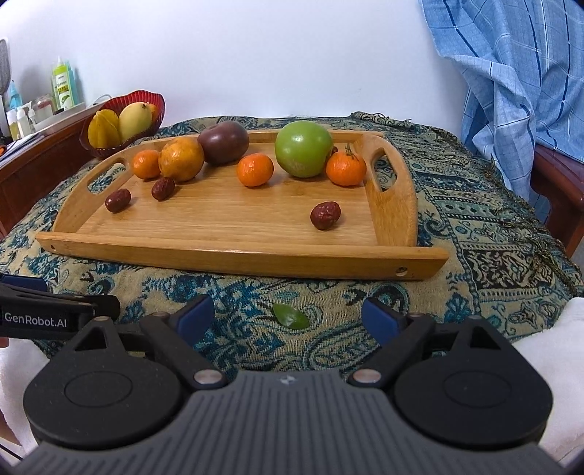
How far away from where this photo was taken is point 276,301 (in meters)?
0.171

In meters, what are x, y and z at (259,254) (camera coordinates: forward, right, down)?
(0.168, -0.019, 0.013)

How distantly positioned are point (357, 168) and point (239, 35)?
567 millimetres

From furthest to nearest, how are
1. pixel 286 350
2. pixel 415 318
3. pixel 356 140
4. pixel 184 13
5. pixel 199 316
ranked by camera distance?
pixel 184 13 → pixel 356 140 → pixel 286 350 → pixel 199 316 → pixel 415 318

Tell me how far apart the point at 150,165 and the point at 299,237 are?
21.1 centimetres

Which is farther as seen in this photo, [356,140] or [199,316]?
[356,140]

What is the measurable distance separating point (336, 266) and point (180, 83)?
2.357 feet

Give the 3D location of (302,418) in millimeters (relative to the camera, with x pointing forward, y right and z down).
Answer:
(44, 3, 36)

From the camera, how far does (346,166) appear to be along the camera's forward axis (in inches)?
9.66

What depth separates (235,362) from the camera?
144 mm

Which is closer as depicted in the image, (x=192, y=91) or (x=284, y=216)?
(x=284, y=216)

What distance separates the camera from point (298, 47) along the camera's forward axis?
0.558 meters

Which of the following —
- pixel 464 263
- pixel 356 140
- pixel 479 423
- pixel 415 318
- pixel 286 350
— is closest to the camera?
pixel 479 423

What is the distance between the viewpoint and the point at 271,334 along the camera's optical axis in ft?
0.509

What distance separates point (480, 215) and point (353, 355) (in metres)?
0.208

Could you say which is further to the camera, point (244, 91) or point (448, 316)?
point (244, 91)

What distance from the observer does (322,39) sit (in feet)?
1.767

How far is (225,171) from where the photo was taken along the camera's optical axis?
0.995 feet

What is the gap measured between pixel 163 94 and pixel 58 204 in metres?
0.493

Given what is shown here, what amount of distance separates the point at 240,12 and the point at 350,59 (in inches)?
11.98

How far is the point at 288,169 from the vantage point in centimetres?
26.2

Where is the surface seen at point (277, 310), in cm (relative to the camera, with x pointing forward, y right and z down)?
(16.6, -0.8, 4.8)

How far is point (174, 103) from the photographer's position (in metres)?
0.667
